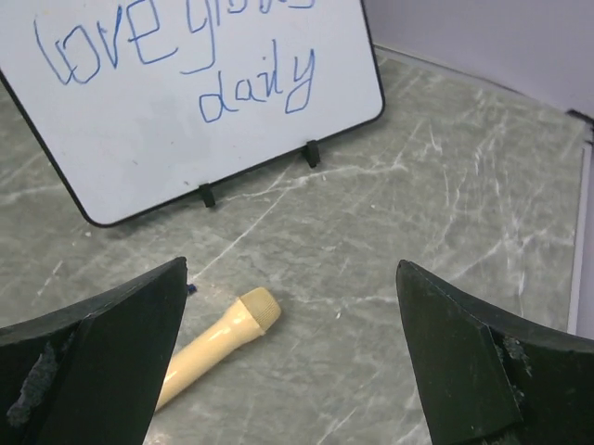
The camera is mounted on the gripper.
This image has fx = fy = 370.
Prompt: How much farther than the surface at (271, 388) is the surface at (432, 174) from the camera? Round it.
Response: It's 12cm deeper.

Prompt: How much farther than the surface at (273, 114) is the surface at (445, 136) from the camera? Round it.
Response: It's 7cm deeper.

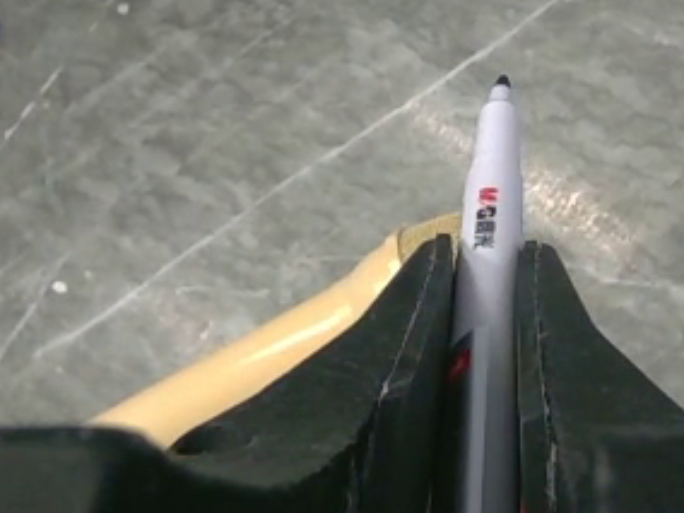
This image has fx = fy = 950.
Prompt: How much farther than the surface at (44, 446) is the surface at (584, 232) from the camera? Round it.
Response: It's 33cm deeper.

